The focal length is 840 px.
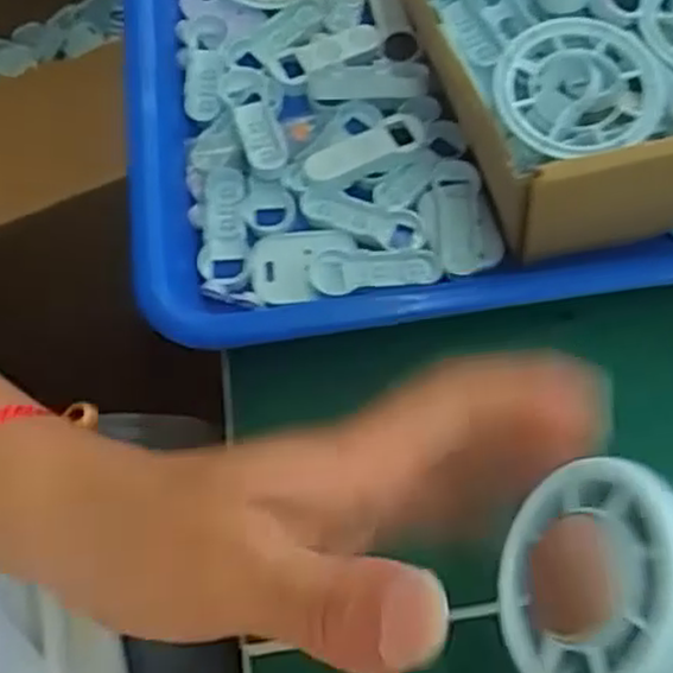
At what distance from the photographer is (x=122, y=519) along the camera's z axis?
210 millimetres

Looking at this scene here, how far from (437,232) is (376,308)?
51mm

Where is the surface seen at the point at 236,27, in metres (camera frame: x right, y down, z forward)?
(-0.043, -0.136, 0.371)

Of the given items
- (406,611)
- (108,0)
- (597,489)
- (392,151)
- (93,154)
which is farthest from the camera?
(108,0)

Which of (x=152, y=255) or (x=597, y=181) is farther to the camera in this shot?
(x=152, y=255)

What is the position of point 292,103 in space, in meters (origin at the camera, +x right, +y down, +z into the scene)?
(-0.018, -0.100, 0.360)

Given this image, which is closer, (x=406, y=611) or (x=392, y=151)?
(x=406, y=611)

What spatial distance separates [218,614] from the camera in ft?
0.630

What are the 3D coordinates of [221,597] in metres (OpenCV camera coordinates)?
(-0.024, 0.056, 0.191)

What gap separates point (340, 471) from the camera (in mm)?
207

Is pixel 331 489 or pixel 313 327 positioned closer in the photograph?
pixel 331 489

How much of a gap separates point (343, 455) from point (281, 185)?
16.1cm

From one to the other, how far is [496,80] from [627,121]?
4.8 cm

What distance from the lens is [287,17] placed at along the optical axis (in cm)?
37.1

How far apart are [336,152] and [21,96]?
0.417 metres

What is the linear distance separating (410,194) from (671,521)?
0.620 ft

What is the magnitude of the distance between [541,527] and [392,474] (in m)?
0.041

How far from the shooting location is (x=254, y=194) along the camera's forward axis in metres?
0.342

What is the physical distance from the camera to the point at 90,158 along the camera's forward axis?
2.210 ft

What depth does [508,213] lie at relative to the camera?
289 mm

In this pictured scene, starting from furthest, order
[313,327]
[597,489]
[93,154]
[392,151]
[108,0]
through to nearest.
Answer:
[108,0] > [93,154] > [392,151] > [313,327] > [597,489]

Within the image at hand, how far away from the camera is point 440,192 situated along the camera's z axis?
0.341 meters

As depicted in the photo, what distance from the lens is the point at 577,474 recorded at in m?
0.209
